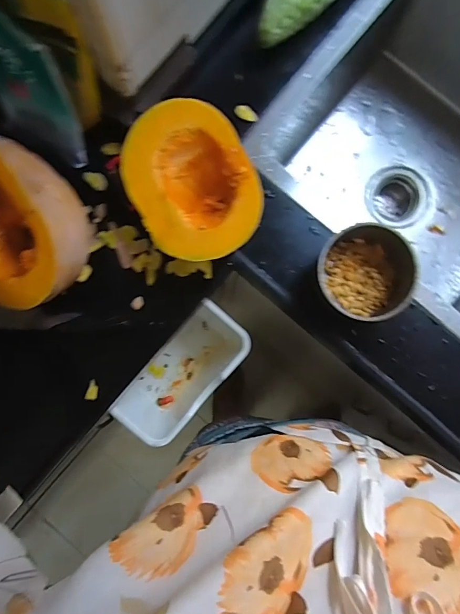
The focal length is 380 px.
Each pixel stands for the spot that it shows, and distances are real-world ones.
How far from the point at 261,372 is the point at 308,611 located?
3.407 feet

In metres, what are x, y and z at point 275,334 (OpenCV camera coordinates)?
(0.143, 0.092, 1.224)

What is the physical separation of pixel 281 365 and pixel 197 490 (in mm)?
998

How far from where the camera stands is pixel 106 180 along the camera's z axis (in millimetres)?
497

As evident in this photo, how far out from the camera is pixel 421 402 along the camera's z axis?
0.479 meters

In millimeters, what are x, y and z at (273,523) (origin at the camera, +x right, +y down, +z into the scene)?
(26, 130, 221)

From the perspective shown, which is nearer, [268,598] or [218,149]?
[268,598]

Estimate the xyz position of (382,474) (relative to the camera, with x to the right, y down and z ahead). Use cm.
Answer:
(10.9, 12.1, 27.3)

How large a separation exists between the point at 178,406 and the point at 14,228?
1.220ft

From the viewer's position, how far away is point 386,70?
0.735 metres

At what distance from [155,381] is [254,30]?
509 millimetres

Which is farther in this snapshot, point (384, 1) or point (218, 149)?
point (384, 1)

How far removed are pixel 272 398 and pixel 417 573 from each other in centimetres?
103.5

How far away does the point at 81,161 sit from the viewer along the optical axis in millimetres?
495

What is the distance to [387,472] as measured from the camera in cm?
27.7

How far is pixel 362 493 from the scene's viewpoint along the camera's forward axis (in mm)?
254

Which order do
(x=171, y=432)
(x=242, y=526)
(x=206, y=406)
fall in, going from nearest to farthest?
(x=242, y=526) < (x=171, y=432) < (x=206, y=406)

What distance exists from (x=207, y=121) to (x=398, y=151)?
17.68 inches

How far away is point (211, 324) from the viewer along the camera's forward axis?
650 millimetres

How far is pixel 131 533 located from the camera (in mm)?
224

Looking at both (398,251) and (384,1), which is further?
(384,1)

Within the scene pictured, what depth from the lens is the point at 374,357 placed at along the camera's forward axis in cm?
48.6

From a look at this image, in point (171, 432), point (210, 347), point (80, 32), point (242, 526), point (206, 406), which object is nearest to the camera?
point (242, 526)
